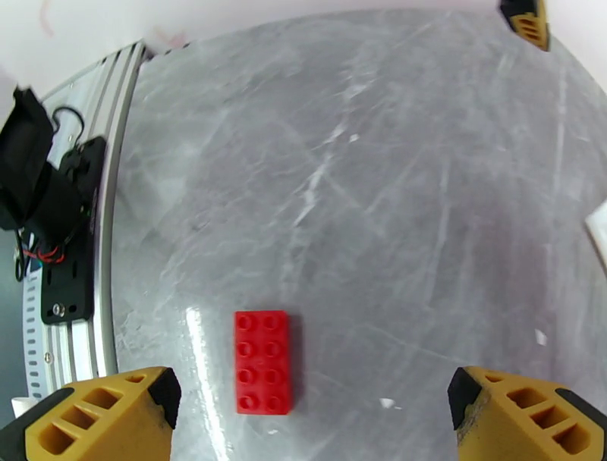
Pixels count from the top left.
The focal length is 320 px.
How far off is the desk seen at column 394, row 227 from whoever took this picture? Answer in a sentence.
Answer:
The desk seen at column 394, row 227 has a depth from the camera of 8.7 in.
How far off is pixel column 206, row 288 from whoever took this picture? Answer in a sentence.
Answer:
Pixel column 206, row 288 has a depth from the camera of 8.4 in.
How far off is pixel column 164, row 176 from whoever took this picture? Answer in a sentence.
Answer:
Pixel column 164, row 176 has a depth from the camera of 10.0 in.
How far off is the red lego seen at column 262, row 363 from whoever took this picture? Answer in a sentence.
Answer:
The red lego seen at column 262, row 363 has a depth from the camera of 6.7 in.
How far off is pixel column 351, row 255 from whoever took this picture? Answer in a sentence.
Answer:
Pixel column 351, row 255 has a depth from the camera of 8.5 in.
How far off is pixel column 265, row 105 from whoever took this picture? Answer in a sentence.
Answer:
Pixel column 265, row 105 has a depth from the camera of 10.9 in.
